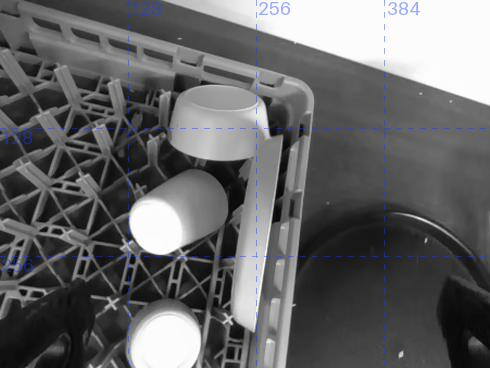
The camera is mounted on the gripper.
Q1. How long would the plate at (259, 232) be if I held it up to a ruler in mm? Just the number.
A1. 155

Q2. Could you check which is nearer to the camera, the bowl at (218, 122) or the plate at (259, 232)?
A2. plate

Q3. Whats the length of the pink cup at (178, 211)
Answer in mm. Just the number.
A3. 104

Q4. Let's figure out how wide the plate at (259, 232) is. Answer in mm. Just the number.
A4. 25

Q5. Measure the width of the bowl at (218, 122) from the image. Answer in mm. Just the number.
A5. 106

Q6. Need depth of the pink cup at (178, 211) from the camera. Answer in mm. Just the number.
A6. 331

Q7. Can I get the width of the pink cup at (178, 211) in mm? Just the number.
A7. 66

